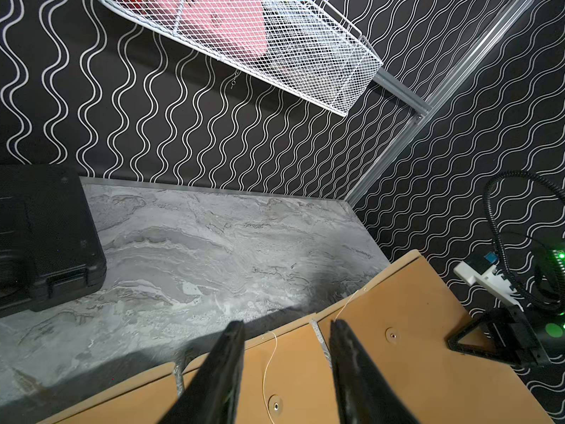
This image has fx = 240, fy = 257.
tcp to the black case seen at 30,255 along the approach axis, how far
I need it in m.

Around 0.146 m forward.

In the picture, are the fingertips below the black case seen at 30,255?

Yes.

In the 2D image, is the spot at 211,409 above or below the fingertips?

The spot at 211,409 appears below the fingertips in the 2D image.

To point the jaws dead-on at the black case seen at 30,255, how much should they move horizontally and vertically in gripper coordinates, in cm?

The gripper should go 28.7 cm left and 8.1 cm down.

